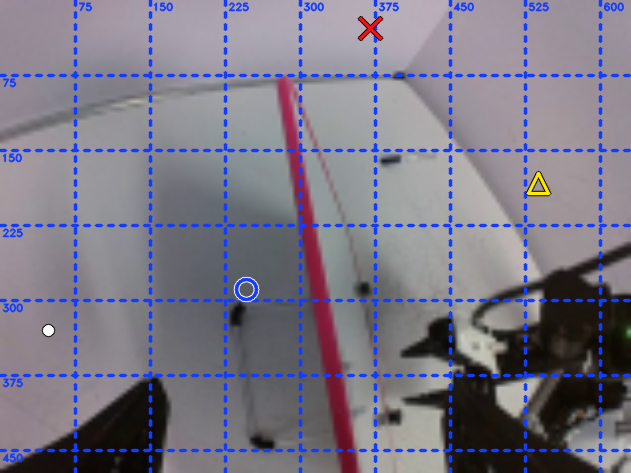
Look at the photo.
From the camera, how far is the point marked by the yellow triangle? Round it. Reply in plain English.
Its depth is about 58 cm.
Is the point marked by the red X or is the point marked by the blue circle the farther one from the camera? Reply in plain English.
I'd go with the point marked by the red X.
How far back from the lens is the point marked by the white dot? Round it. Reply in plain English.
It's roughly 27 cm from the lens.
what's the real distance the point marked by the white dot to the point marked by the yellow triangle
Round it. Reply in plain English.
My estimate is 84 cm.
